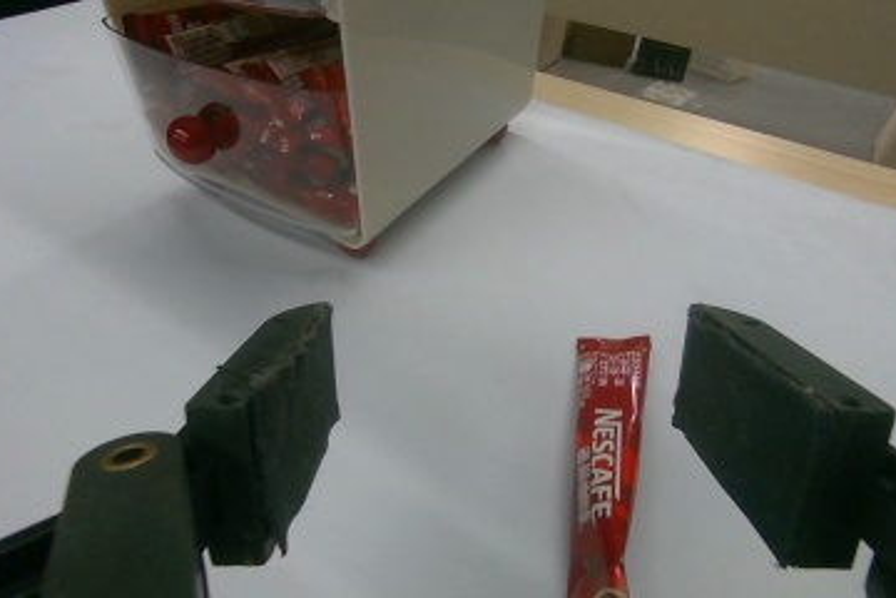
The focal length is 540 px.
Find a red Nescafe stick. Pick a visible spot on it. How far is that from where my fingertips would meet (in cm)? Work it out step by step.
Where the fingertips would meet: at (499, 330), depth ≈ 11.2 cm
Red Nescafe stick: at (613, 357), depth ≈ 19.0 cm
Ahead = object depth - fingertip depth = 19.0 - 11.2 = 7.8 cm
Right of the fingertips ≈ 4.6 cm
Down from the fingertips ≈ 1.4 cm
Distance = sqrt(ahead^2 + right^2 + down^2) = sqrt(7.8^2 + 4.6^2 + 1.4^2) = 9.2 cm
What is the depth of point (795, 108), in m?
1.897
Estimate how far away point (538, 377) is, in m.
0.197
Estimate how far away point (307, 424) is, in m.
0.083
